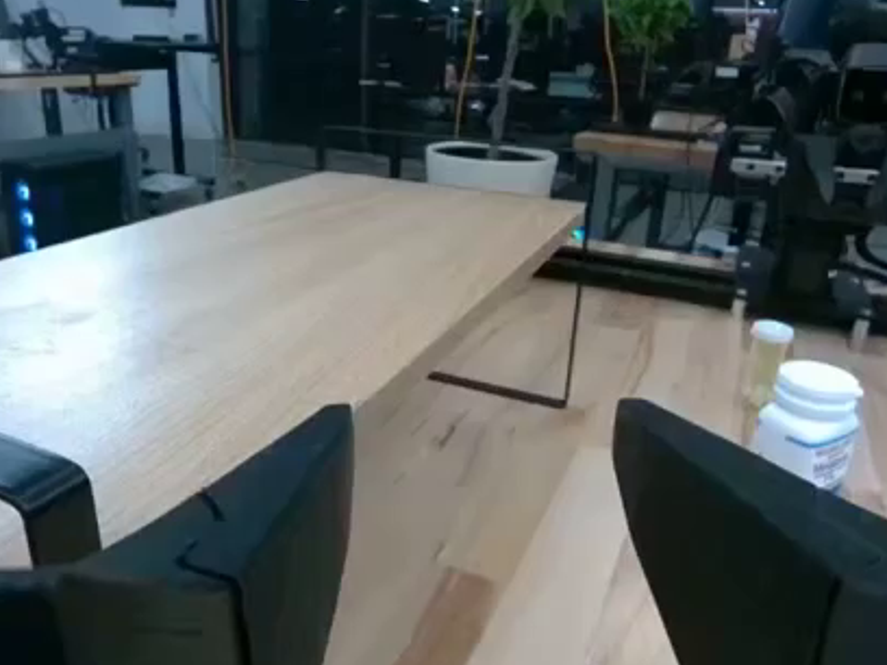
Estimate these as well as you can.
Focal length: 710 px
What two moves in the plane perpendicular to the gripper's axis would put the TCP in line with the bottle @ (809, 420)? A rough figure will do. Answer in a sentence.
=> Move 192 millimetres right and 121 millimetres down.
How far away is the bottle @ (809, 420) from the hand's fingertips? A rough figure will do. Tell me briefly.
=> 321 millimetres from the fingertips.
